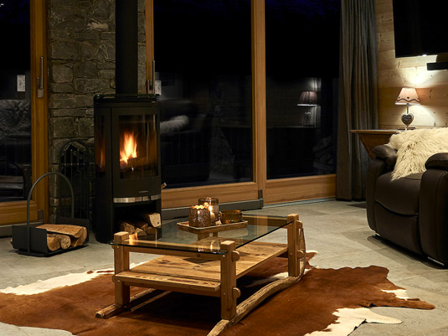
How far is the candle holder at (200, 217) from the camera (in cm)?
317.8
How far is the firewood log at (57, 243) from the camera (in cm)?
410.2
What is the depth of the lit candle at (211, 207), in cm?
322.7
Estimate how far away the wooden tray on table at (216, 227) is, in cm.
316.6
